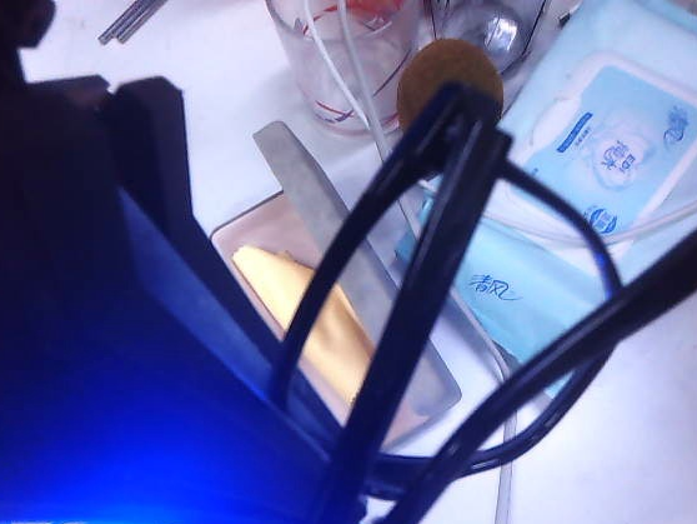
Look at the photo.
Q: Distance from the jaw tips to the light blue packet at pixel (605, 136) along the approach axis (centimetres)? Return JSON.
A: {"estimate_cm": 23.3}
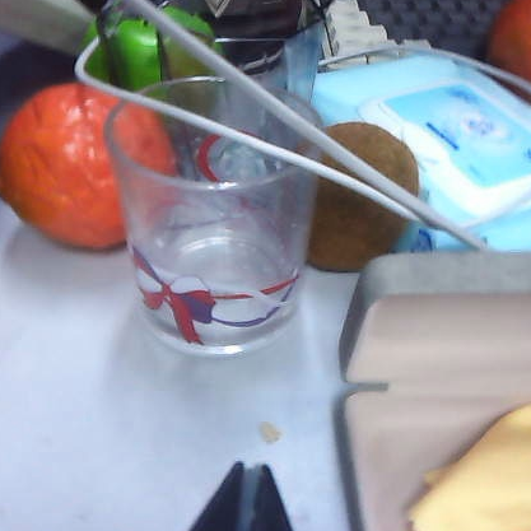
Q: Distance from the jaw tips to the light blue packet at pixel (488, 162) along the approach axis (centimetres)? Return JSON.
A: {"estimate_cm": 21.4}
